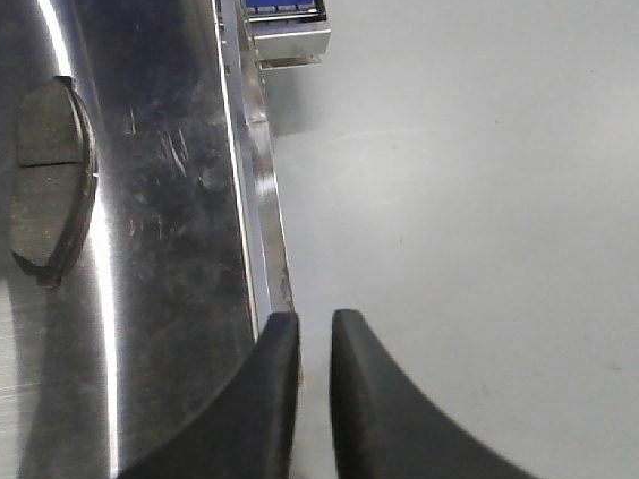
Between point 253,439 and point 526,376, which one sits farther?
point 526,376

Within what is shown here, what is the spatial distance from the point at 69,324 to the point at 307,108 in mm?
849

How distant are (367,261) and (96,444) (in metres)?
0.837

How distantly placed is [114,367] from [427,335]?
0.842 m

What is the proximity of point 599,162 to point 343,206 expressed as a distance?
1.511ft

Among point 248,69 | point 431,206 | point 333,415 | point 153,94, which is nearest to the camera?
point 333,415

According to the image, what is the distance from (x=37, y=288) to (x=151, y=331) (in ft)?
0.199

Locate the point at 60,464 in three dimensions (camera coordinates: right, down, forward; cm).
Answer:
(-11.8, 10.3, 26.0)

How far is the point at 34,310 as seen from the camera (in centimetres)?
27.5

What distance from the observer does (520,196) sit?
3.430 ft

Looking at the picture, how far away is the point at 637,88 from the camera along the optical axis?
3.991ft

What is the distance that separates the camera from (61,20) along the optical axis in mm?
310

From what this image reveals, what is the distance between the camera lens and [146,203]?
0.939 ft

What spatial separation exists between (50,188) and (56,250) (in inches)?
1.25

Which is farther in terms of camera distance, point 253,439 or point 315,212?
point 315,212

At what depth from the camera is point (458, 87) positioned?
3.862 feet

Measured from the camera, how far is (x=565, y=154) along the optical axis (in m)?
1.009

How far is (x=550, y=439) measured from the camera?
1.021 m

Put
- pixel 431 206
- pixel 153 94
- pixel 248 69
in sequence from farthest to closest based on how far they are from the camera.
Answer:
pixel 431 206 > pixel 248 69 > pixel 153 94

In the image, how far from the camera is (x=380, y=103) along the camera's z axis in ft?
3.470

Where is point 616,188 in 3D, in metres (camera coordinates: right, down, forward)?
(0.521, -0.090, 0.992)

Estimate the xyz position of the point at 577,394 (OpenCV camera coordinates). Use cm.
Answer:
(46.6, 28.0, 104.0)
